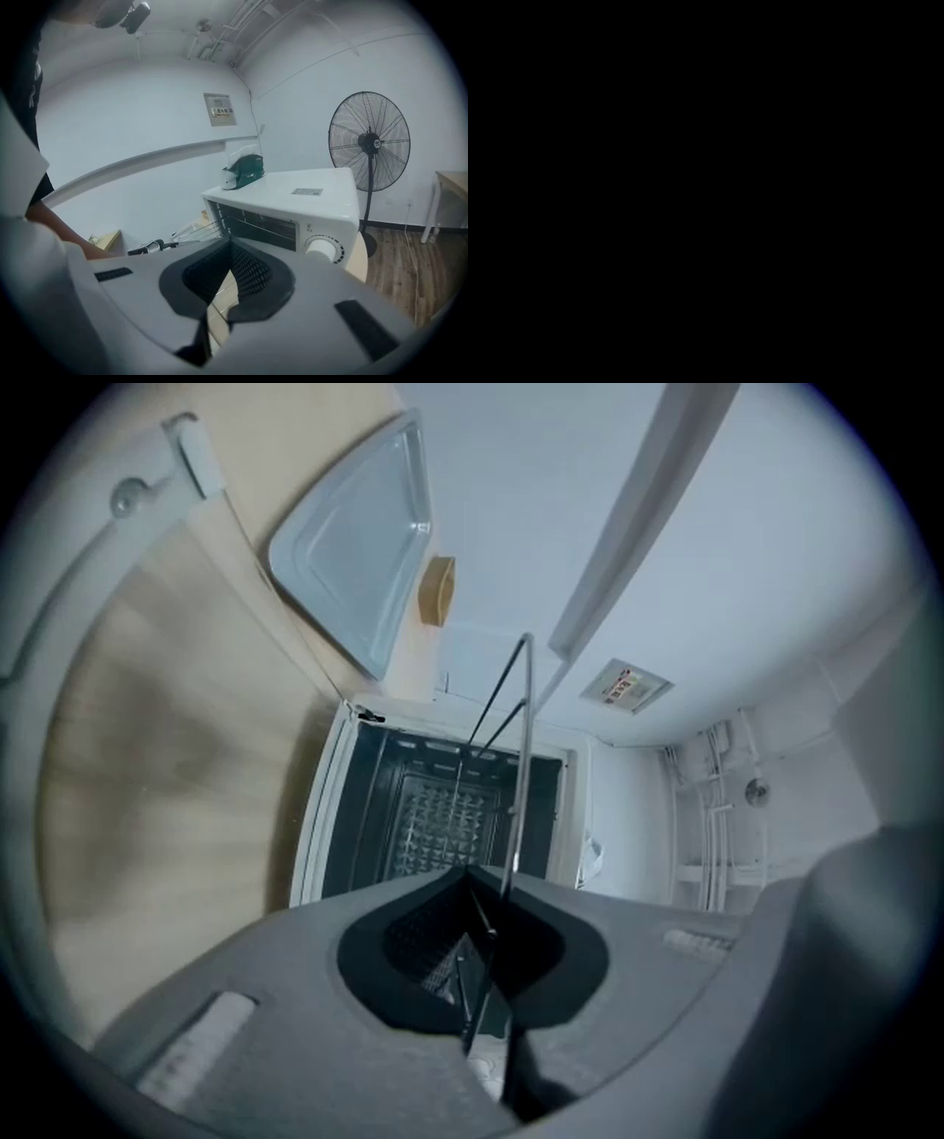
How far is the surface at 281,823 to the surface at 510,592?
1369 mm.
Looking at this photo, what's the depth of the surface at 289,704?
150 mm.
Need to know if the surface at 290,606 is further from the camera than the surface at 620,760. Answer yes or no.
No.
Range to the surface at 491,574?
961 mm.
Depth to the surface at 510,592, please.
1050 mm.
Which is nearer to us in this shot, the surface at 281,823 or the surface at 468,635?
The surface at 281,823.
How far apart, point to point, are the surface at 620,760 and the surface at 491,574?
1968 mm.
